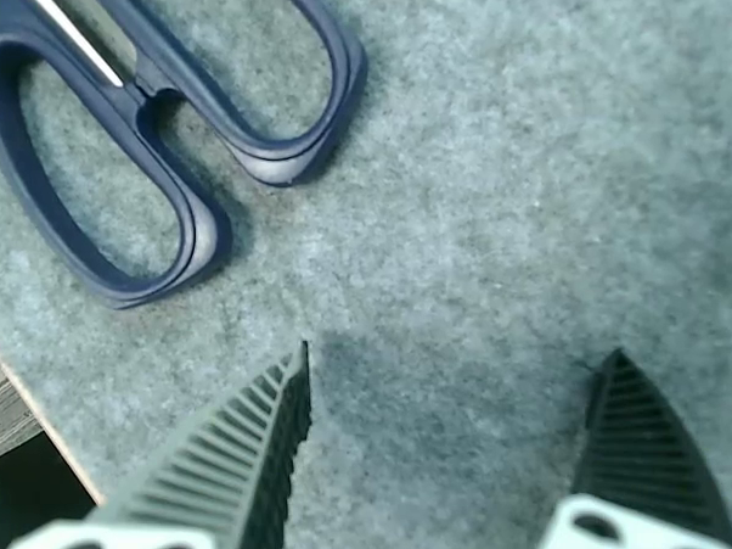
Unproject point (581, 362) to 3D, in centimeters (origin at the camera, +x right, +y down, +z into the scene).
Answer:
(4.5, 1.8, 11.4)

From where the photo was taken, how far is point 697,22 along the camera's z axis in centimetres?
10.1

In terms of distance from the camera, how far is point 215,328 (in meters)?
0.12

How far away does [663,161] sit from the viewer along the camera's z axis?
0.11 metres

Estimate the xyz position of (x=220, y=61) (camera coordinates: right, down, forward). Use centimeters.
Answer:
(-3.1, -4.5, 11.6)

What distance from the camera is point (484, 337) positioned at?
0.380ft

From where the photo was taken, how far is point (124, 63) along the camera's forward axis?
11.5 cm

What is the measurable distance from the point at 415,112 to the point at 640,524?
8.0cm

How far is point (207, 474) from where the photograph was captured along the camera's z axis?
0.09 m

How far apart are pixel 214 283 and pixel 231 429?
40mm

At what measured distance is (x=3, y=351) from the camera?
0.14 metres

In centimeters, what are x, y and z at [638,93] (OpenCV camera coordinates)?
(5.2, -3.5, 10.5)

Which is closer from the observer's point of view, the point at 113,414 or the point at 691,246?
the point at 691,246

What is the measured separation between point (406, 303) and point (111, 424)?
77 mm

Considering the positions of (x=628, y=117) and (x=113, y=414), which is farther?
(x=113, y=414)

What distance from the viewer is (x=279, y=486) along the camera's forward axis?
9.4cm

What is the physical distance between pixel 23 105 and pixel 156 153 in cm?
3.9

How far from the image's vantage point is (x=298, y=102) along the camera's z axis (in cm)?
11.4

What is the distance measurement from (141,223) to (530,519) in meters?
0.11

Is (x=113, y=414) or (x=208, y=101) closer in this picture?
(x=208, y=101)

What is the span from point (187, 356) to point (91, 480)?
0.04 meters
